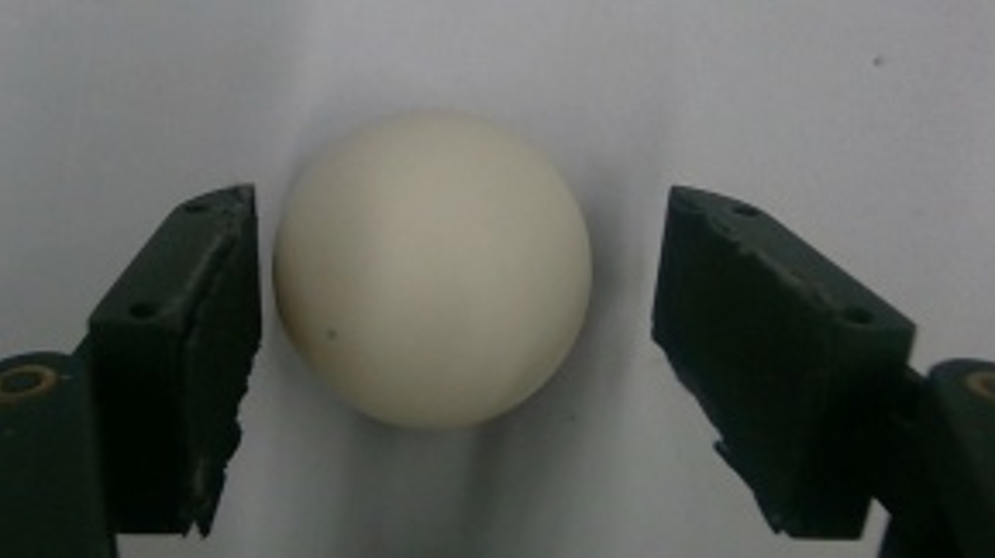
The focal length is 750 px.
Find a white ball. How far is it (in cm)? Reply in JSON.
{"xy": [435, 266], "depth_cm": 8.3}
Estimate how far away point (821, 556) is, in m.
0.122
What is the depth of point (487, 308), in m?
0.085
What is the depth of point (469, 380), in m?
0.087
